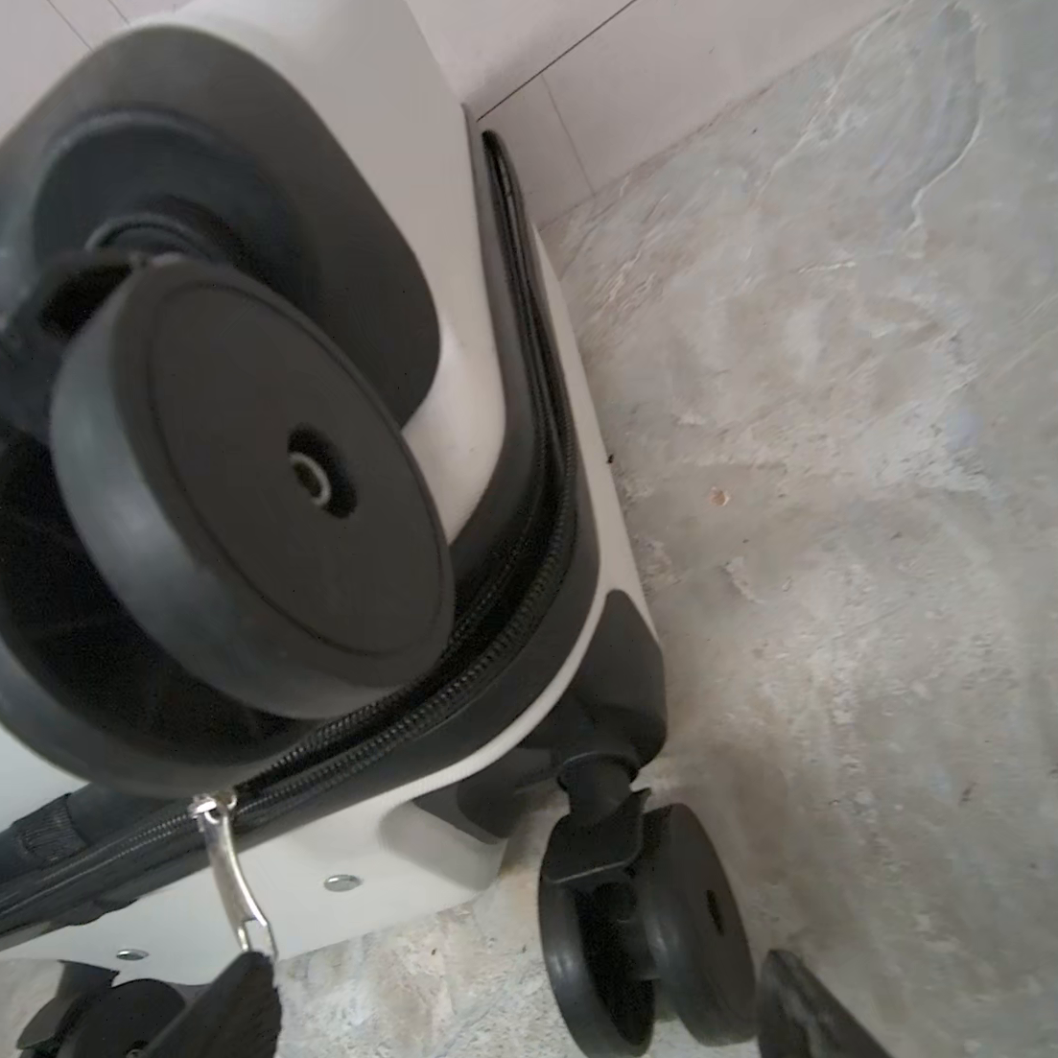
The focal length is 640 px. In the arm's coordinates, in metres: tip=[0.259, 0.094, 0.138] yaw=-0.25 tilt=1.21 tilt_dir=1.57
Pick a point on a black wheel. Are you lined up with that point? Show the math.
Black wheel: pixel (661, 947)
Where the gripper would land if lowered straight down: (704, 1056)
Error right in the image ~ -0.001 m
Error up in the image ~ 0.020 m
Image right, in the arm's axes = (cos(yaw), sin(yaw)) = (cos(-0.25), sin(-0.25)) = (0.969, -0.247)
Image up, in the arm's axes = (-sin(yaw), cos(yaw)) = (0.247, 0.969)
Move = error right * image right + error up * image up = -0.001 * (0.969, -0.247) + 0.020 * (0.247, 0.969) = (0.004, 0.020) m
Goal = tip + move = (0.259, 0.094) + (0.004, 0.020) = (0.263, 0.114) m
Distance to move = sqrt(0.004**2 + 0.020**2) = 0.02040 m
Lined up (within 0.02 m)? 0.02040 >= 0.02, so no
